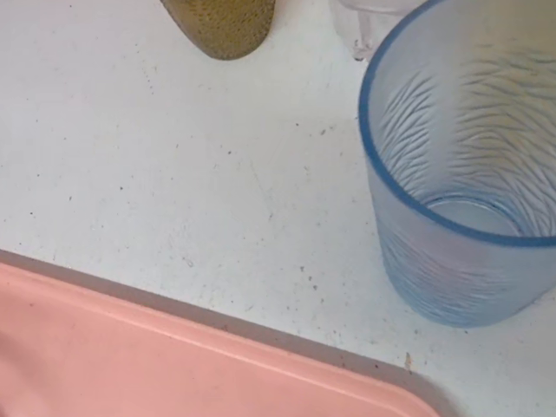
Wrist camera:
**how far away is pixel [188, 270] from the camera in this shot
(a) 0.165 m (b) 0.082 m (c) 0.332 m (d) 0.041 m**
c

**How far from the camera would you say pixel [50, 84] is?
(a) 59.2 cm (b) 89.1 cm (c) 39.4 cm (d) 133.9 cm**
c

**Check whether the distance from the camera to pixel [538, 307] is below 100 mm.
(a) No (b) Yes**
a

